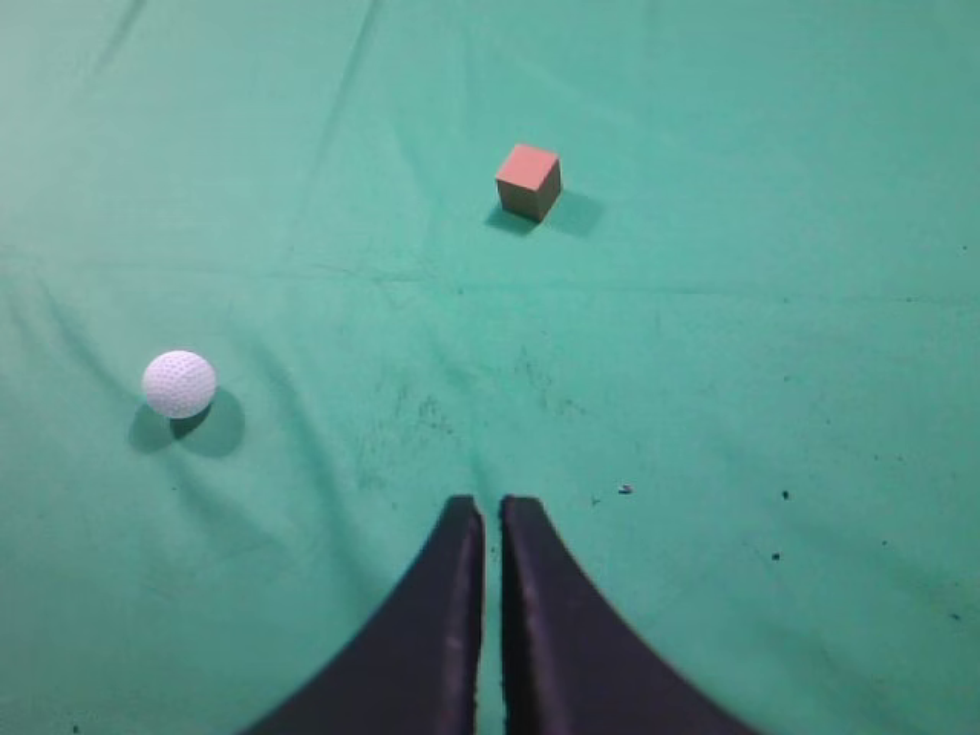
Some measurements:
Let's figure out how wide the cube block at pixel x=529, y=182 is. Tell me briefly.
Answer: Somewhere near 4.3 cm.
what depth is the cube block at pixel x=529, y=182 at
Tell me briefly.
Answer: 46.1 cm, roughly.
